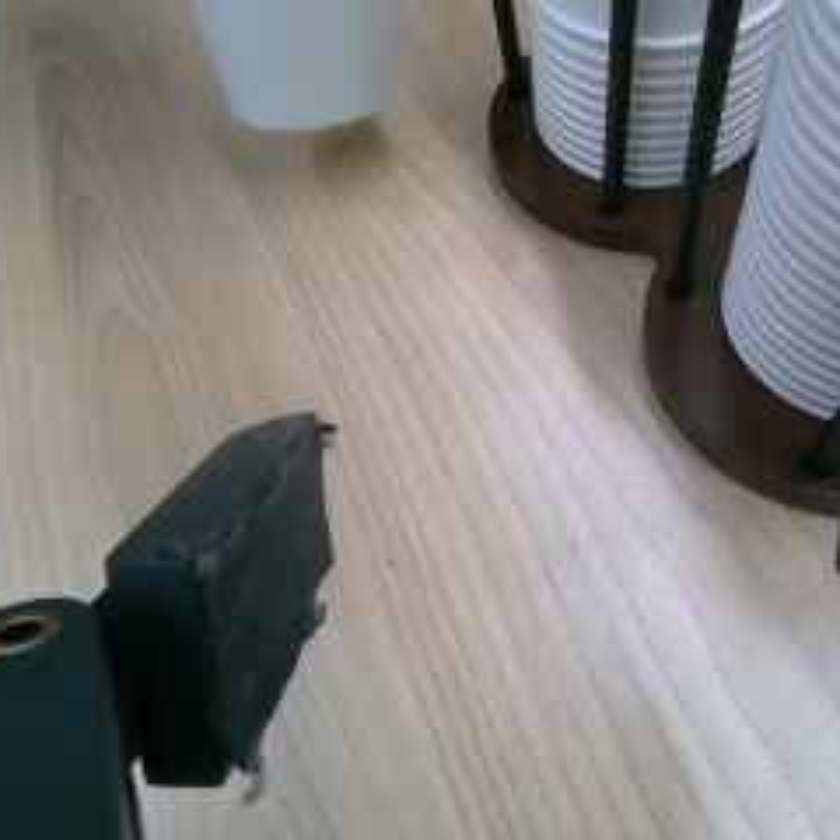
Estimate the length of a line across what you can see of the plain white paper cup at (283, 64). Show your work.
Physical span ≈ 5.2 cm
Endpoints: (215, 64), (393, 64)
Span in pixels = 393 - 215 = 178 px
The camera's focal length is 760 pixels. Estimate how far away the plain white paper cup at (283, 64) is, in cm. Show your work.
Distance from the camera = focal length · physical span / span in pixels = 760 · 5.2 / 178 = 22.2 cm
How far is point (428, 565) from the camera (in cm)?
19.3
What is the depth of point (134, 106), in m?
0.298
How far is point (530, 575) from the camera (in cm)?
19.0
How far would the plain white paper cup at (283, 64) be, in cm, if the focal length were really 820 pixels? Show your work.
Distance from the camera = focal length · physical span / span in pixels = 820 · 5.2 / 178 = 24.0 cm
